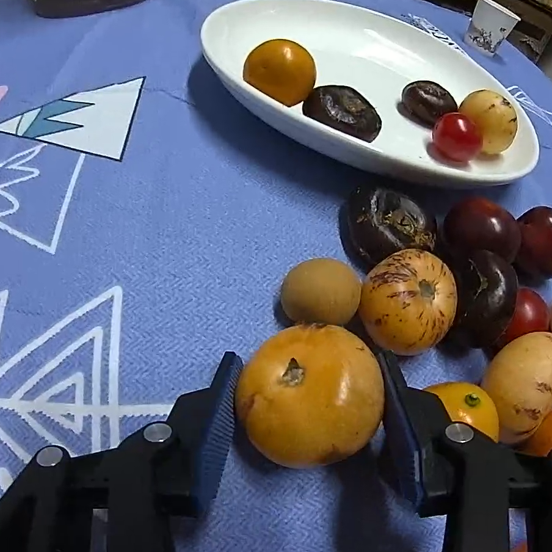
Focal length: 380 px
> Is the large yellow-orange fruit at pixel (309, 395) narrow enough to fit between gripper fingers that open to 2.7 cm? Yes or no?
No.
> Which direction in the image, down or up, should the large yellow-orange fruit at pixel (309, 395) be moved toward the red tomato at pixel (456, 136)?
Up.
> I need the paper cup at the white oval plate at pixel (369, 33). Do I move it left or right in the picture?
Left.
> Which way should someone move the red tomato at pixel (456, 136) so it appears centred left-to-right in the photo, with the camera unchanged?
Left.
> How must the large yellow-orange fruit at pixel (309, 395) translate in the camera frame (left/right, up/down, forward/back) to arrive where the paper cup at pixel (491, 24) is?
26.6 cm to the right, 38.9 cm up and 32.3 cm forward.
